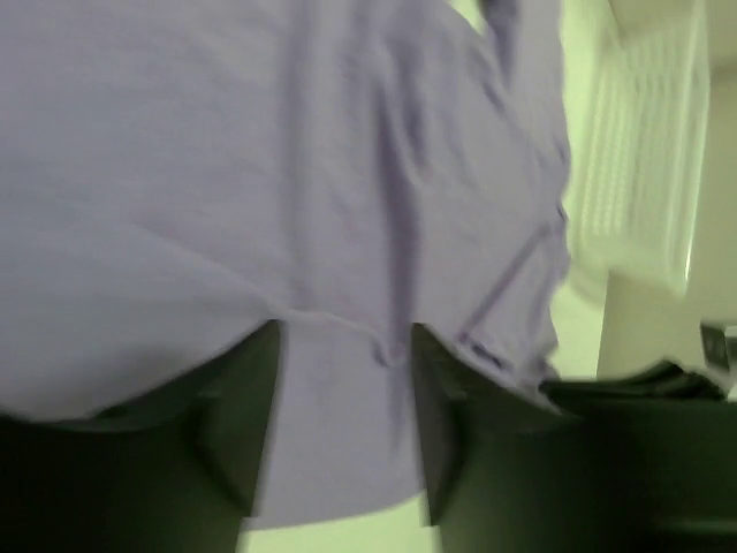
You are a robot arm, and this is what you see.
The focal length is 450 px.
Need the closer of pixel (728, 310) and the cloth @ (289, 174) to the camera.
the cloth @ (289, 174)
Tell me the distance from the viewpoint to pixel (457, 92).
33.0cm
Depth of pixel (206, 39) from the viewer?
18.2cm
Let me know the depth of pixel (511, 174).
41.5cm
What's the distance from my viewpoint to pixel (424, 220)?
31.3cm
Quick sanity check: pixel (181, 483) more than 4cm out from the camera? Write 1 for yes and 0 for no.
1
